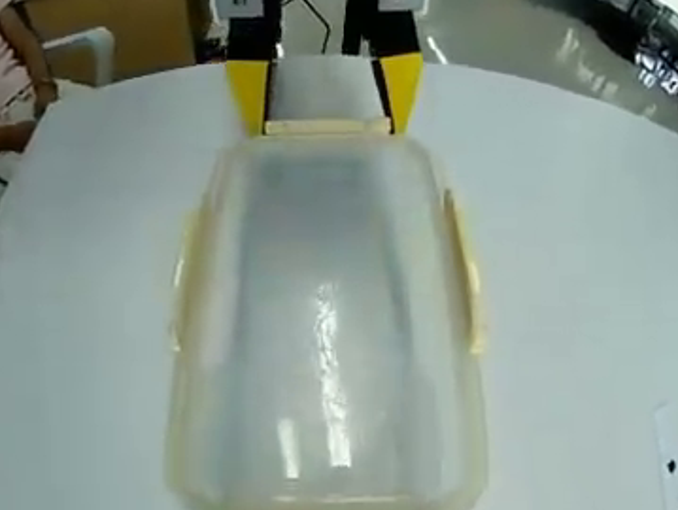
is the camera less than 13 centimeters away from pixel (x=6, y=431)
[A] No [B] Yes

[A] No

Of pixel (x=635, y=176) and pixel (x=573, y=299), which sits deeper in the scene?
[A] pixel (x=635, y=176) [B] pixel (x=573, y=299)

[A] pixel (x=635, y=176)

Does the camera see pixel (x=46, y=231) at a greater distance than pixel (x=401, y=244)?
[A] No [B] Yes

[B] Yes

What's the depth to pixel (x=55, y=452)?
[A] 1.8 centimeters [B] 8.5 centimeters [C] 18.4 centimeters [D] 3.9 centimeters

[C] 18.4 centimeters

Depth estimate for pixel (x=359, y=240), please.
[A] 20.6 centimeters [B] 11.1 centimeters

[A] 20.6 centimeters

